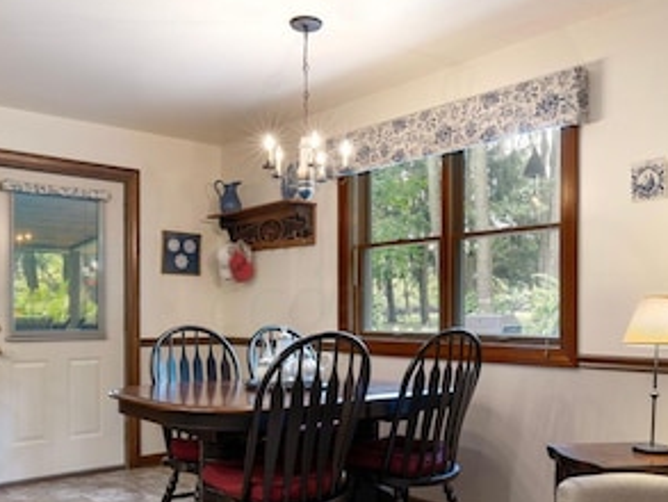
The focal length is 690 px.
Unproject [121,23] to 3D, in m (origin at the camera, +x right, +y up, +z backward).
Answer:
(-0.94, 0.99, -3.17)

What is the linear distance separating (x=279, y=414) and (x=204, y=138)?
3380mm

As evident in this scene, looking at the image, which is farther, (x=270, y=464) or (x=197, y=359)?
(x=197, y=359)

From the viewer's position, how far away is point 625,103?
9.70ft

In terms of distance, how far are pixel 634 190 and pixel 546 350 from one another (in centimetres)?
81

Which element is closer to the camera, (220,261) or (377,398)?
(377,398)

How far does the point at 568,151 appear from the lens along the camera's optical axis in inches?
123

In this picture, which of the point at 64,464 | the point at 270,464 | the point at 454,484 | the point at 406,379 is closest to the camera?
the point at 270,464

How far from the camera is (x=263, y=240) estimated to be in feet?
16.1

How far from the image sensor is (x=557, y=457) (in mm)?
2333

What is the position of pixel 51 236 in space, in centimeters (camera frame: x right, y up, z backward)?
(-185, 8, -459)

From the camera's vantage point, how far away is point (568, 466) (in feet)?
7.57

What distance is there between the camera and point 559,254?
3156 millimetres

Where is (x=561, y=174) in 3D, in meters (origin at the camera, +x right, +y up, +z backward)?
(1.05, 0.34, -3.16)

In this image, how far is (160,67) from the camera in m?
3.69

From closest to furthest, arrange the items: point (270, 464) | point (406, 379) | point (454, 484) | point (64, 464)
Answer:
point (270, 464)
point (406, 379)
point (454, 484)
point (64, 464)

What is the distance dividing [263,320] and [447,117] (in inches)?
81.2

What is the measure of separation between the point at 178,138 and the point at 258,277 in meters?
1.20

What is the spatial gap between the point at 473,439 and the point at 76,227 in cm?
298

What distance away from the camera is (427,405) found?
2.75 metres

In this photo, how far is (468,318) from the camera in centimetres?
357

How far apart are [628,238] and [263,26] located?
1850mm

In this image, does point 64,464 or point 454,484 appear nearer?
point 454,484
